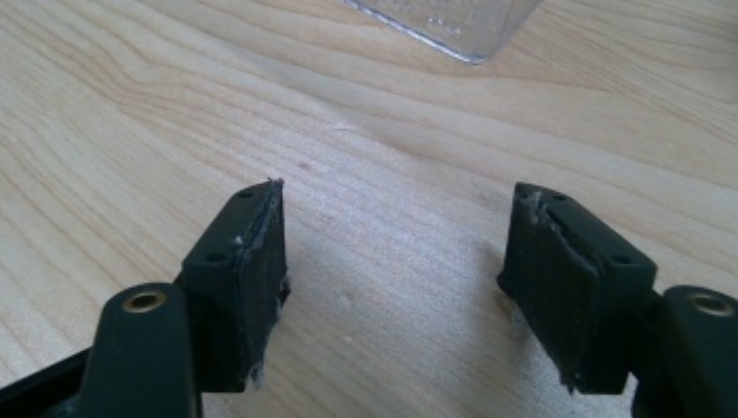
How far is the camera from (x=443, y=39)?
140 millimetres

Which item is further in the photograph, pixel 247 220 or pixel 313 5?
pixel 313 5

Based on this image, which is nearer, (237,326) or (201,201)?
(237,326)

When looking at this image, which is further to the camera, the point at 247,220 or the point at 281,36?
the point at 281,36

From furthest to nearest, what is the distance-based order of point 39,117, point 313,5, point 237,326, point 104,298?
point 313,5 > point 39,117 > point 104,298 > point 237,326

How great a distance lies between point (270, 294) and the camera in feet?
0.272

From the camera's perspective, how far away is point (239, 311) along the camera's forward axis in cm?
6.8

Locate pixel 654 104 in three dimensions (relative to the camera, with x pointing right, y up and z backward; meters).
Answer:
(0.084, 0.031, -0.135)

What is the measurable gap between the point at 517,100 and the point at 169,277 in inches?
4.17

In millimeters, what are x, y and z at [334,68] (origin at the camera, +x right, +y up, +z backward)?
(-11, 43, -139)

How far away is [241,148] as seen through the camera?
0.408 ft

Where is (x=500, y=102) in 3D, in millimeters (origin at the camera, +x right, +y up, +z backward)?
(38, 31, -134)

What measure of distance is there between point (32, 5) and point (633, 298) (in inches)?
7.57

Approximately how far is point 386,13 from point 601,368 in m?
0.119

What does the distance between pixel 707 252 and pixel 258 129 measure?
11.9 cm

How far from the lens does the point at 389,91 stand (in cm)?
13.5

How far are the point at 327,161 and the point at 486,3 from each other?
0.060 meters

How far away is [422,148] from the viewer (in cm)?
12.5

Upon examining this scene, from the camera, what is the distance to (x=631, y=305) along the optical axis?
6.8cm

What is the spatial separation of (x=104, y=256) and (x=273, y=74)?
69 mm

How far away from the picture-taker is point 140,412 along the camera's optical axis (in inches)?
1.85

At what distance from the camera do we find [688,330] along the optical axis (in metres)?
0.060

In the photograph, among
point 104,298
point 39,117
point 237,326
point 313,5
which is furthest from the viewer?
point 313,5
